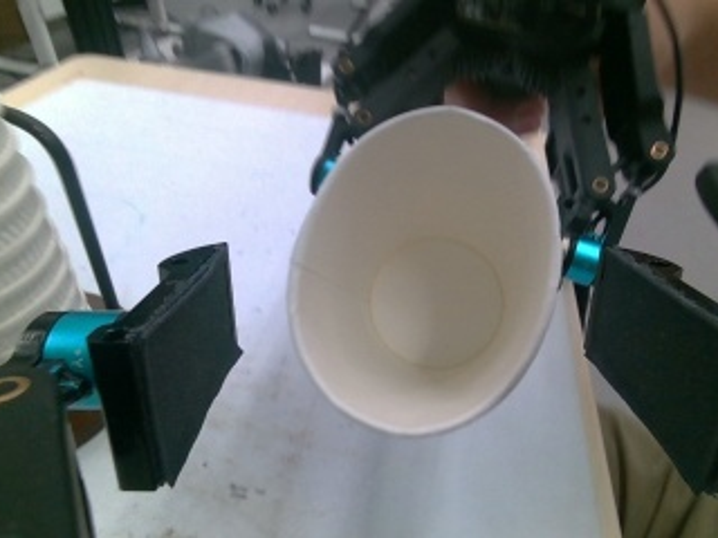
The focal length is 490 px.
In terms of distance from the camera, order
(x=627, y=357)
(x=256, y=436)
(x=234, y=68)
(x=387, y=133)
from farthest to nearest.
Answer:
(x=234, y=68), (x=256, y=436), (x=387, y=133), (x=627, y=357)

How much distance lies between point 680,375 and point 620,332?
0.017 meters

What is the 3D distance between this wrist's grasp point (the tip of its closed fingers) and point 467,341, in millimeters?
35

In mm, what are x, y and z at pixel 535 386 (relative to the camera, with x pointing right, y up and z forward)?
(99, -66, 272)

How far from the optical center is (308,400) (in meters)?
0.255

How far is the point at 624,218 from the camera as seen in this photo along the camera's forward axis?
160mm

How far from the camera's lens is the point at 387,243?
0.466 ft

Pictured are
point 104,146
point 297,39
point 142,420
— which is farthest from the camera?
point 297,39

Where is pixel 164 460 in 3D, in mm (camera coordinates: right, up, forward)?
(-29, -29, 73)

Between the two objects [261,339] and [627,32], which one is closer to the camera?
[627,32]

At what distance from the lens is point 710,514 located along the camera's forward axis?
298 mm

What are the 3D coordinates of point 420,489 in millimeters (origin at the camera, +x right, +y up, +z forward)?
(29, -102, 224)

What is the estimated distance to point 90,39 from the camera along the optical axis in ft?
3.921

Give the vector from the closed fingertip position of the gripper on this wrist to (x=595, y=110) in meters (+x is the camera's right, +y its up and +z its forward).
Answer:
(0.065, 0.058, 0.046)

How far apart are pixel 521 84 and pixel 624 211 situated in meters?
0.056

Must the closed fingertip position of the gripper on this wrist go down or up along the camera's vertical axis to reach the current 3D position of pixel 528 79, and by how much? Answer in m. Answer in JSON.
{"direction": "up", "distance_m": 0.071}

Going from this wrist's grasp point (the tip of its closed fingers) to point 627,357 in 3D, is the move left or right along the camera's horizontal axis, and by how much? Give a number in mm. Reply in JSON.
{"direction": "right", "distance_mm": 38}

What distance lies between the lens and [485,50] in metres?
0.167

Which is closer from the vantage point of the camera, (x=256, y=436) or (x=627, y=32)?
(x=627, y=32)

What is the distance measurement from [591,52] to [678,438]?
131 mm

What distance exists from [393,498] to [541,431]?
0.088m

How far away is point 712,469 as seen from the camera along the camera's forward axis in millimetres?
70

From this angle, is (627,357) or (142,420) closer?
(142,420)

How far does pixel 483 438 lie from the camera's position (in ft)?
0.807

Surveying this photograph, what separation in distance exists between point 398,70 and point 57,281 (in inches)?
6.56

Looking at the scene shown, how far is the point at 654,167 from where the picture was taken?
0.155 metres

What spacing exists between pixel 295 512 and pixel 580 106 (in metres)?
0.197
